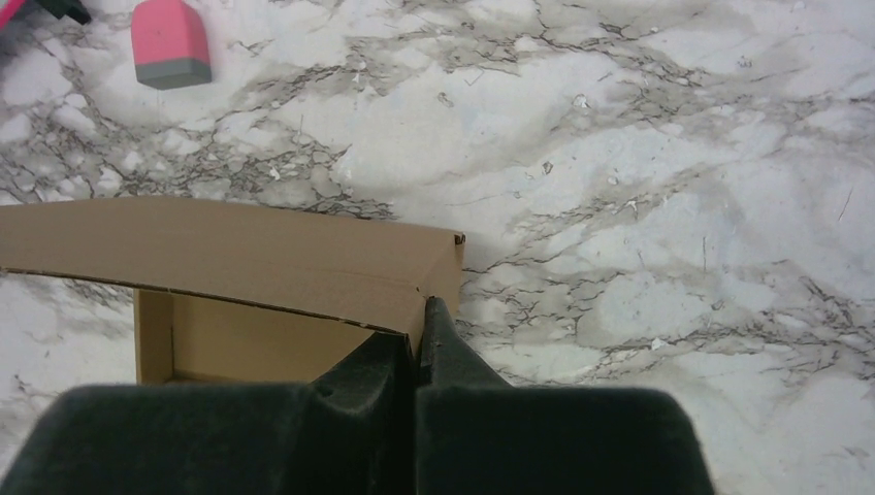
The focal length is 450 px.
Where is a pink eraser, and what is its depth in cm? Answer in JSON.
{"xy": [168, 33], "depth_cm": 28.9}
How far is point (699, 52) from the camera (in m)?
0.268
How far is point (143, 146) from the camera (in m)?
0.323
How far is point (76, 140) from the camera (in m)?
0.330
